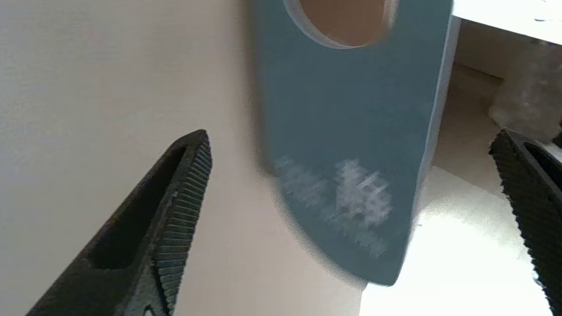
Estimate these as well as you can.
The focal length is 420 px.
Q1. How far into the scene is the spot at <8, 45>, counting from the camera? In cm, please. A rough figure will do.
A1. 17 cm

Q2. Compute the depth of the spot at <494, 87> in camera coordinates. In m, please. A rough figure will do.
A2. 1.96 m

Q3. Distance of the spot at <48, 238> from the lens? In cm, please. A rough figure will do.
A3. 22 cm

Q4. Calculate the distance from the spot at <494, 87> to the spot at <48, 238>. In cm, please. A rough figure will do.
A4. 213 cm

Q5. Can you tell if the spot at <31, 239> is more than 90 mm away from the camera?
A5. Yes

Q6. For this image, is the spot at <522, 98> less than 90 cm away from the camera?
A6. No

